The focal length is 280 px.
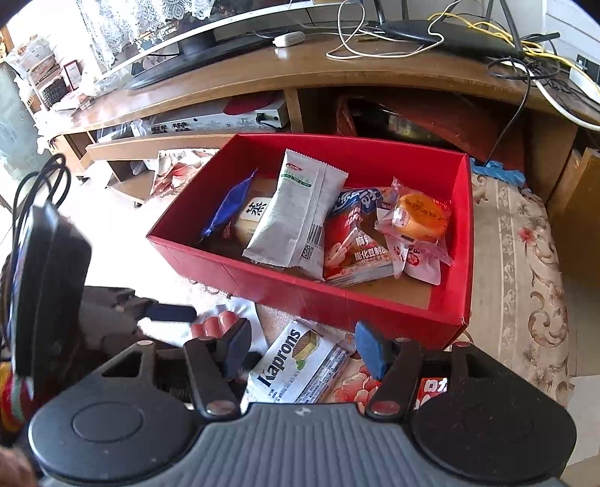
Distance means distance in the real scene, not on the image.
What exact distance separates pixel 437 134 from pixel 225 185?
297 mm

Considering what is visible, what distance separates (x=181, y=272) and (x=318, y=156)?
0.660ft

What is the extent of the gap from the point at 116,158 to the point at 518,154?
2.888 ft

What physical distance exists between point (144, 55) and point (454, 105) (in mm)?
745

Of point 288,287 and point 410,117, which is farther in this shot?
point 410,117

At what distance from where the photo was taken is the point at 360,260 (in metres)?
0.23

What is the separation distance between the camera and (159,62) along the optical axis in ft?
2.21

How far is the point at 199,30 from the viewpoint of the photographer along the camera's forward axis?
426 millimetres

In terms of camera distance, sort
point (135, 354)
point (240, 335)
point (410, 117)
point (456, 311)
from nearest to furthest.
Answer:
point (135, 354), point (240, 335), point (456, 311), point (410, 117)

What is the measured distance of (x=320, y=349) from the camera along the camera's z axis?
208 millimetres

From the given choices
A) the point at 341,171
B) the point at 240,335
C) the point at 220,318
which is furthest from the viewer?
the point at 341,171

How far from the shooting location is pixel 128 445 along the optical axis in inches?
1.46

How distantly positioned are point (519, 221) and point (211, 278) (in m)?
0.34

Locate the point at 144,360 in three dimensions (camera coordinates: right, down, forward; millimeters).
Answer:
(-47, 30, 70)

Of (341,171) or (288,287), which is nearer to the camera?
(288,287)

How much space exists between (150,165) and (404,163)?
743 mm

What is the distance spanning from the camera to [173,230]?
0.27 m

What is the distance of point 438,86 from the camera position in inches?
9.43

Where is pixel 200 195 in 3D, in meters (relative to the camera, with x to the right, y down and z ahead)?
(-0.115, -0.073, 0.295)

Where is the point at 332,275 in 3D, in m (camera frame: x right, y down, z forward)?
(0.025, 0.013, 0.239)

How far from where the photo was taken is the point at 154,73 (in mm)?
534

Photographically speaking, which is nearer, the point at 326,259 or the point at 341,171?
the point at 326,259

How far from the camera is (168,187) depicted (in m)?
0.40
